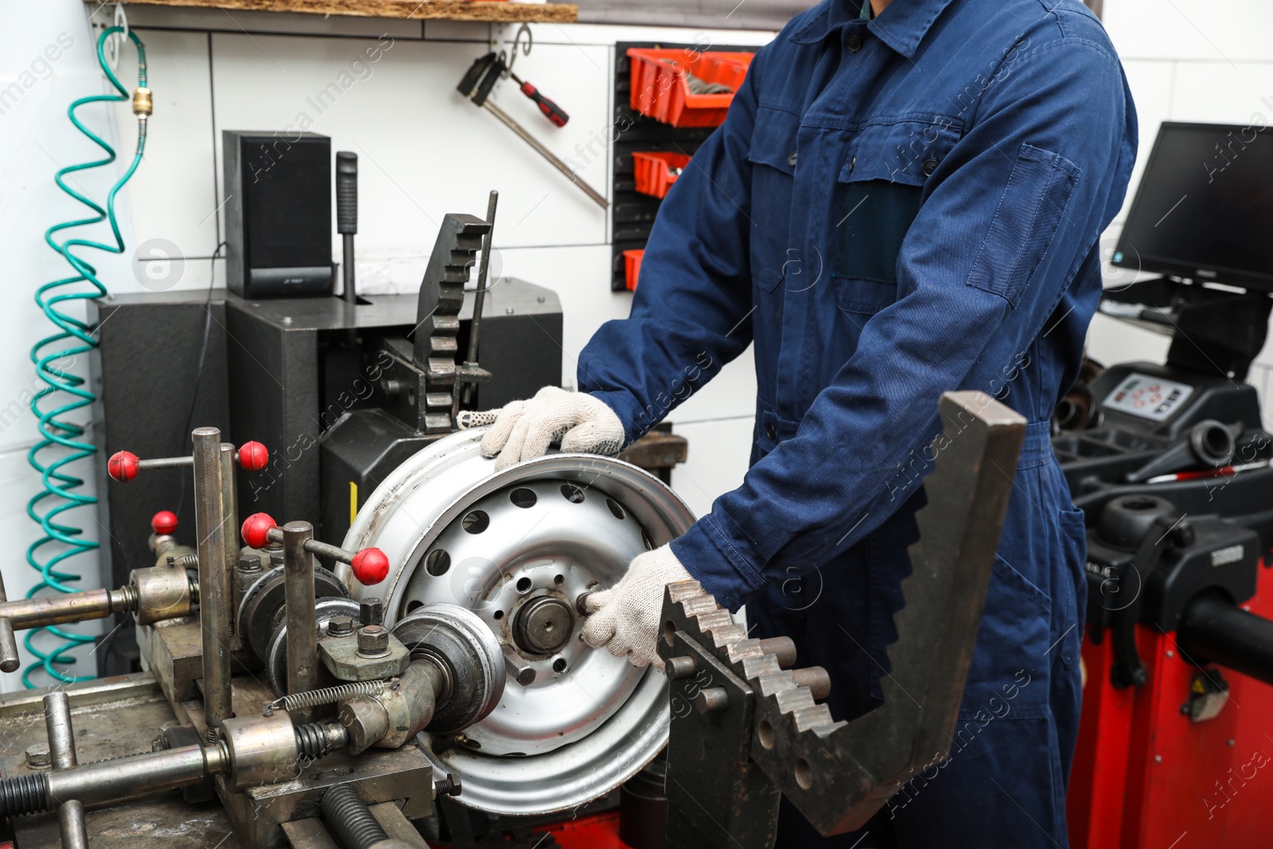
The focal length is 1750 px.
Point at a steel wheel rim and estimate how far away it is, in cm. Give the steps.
Location: (437, 515)
Opposite edges: (456, 434), (593, 797)
Apparent span = √((593 - 456)² + (797 - 434)²) = 388 px
Physical span ≈ 41.4 cm
Depth = focal length × physical span / apparent span = 1750 × 41.4 / 388 = 186.7 cm
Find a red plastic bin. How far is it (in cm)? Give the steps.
Location: (675, 84)
Opposite edges: (632, 85), (741, 83)
Apparent span = √((741 - 632)² + (85 - 83)²) = 109 px
Physical span ≈ 17.8 cm
Depth = focal length × physical span / apparent span = 1750 × 17.8 / 109 = 285.8 cm
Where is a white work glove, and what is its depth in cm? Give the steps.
Location: (547, 426)
Opposite edges: (462, 428), (621, 422)
Apparent span = √((621 - 462)² + (428 - 422)²) = 159 px
Physical span ≈ 17.9 cm
Depth = focal length × physical span / apparent span = 1750 × 17.9 / 159 = 197.0 cm
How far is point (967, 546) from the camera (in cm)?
127.2
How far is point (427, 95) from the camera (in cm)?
275.6
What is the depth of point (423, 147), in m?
2.771
